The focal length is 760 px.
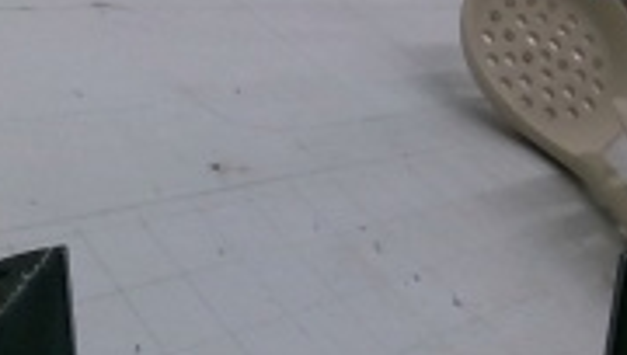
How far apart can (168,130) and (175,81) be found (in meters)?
0.039

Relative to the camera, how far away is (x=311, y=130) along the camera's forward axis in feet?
1.018

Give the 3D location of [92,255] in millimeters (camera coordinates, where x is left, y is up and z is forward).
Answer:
(61, -22, 205)

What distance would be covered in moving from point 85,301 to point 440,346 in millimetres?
104

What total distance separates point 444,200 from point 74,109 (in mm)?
142

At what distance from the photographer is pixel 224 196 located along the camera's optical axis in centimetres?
25.0

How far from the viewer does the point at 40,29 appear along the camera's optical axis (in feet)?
0.999

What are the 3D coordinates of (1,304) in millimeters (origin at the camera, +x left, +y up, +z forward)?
(34, -14, 80)

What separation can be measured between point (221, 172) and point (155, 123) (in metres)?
0.034

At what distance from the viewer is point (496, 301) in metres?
0.253

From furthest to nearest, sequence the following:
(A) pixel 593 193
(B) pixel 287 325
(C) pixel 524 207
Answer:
(A) pixel 593 193 > (C) pixel 524 207 > (B) pixel 287 325

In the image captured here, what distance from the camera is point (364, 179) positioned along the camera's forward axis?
0.956ft

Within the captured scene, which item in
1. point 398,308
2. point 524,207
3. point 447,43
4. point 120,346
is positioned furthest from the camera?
point 447,43

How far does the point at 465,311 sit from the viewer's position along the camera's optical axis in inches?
9.51

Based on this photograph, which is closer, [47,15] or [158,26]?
[47,15]

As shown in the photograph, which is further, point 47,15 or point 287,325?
point 47,15

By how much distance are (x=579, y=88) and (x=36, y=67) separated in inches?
10.01

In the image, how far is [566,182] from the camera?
349 mm

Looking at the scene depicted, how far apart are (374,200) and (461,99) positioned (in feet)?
0.434

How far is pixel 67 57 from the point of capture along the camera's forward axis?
0.294 meters

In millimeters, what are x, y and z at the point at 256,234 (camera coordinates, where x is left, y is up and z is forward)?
(18, -18, 239)

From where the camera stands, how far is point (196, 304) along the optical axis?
202 millimetres

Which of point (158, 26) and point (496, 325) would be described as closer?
point (496, 325)
